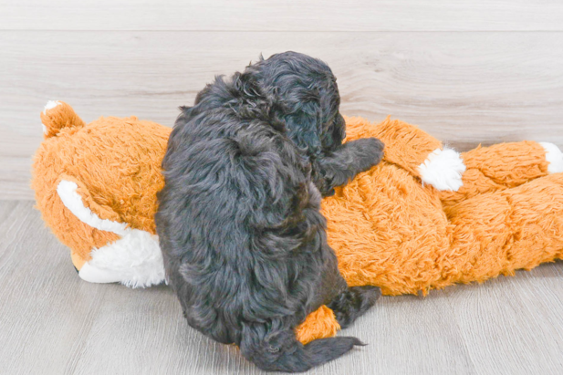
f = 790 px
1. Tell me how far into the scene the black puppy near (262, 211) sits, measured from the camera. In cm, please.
63
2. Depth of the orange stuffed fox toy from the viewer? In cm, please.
74
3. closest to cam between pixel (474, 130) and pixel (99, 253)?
pixel (99, 253)
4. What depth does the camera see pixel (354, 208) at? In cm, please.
74
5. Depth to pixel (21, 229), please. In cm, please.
90
